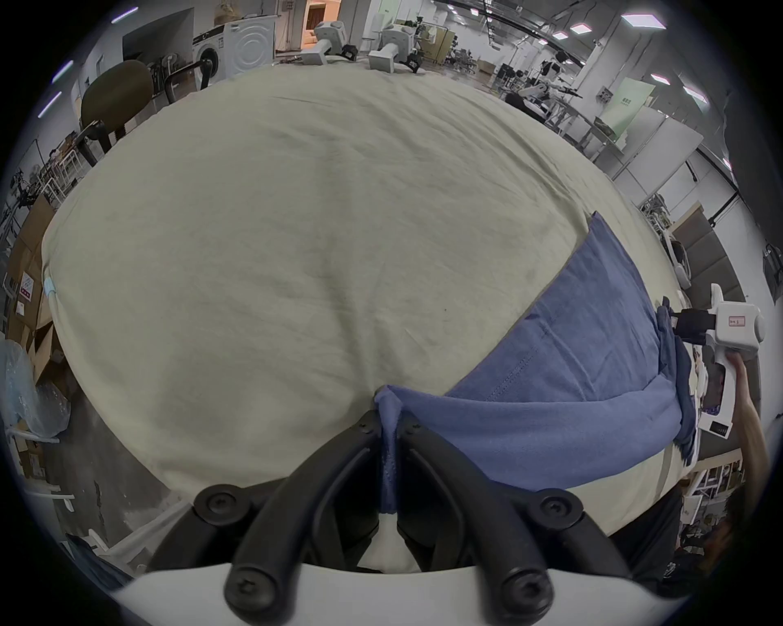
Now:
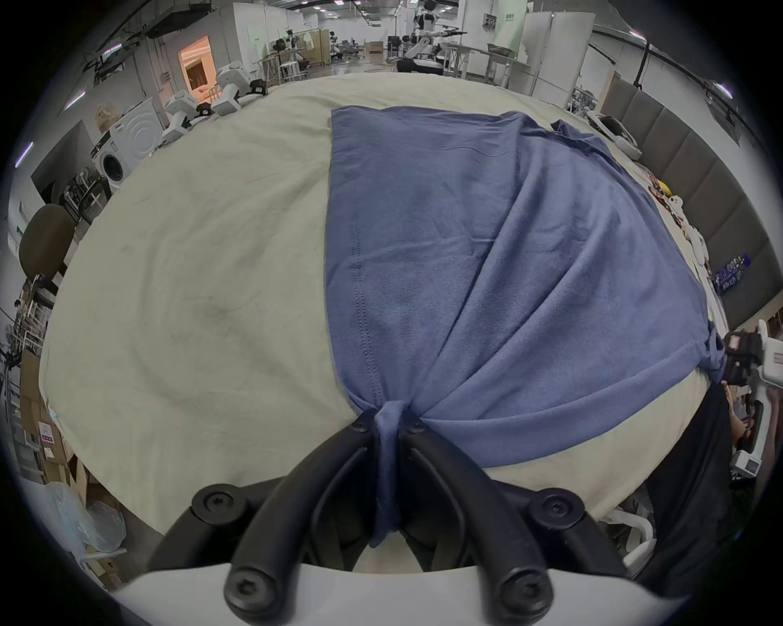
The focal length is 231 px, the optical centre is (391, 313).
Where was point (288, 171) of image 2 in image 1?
[524, 198]
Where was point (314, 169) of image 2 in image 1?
[544, 214]
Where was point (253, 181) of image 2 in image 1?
[493, 184]
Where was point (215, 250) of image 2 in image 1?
[487, 240]
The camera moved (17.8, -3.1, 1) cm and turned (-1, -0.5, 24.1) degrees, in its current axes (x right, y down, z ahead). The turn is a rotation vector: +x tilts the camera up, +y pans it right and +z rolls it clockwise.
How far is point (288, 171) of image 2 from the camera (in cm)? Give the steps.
Match in image 1: (524, 198)
Lens distortion: too large to triangulate
Depth ≈ 18.3 cm
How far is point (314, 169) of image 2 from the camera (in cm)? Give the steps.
Match in image 1: (544, 214)
Lens distortion: too large to triangulate
Depth ≈ 18.2 cm
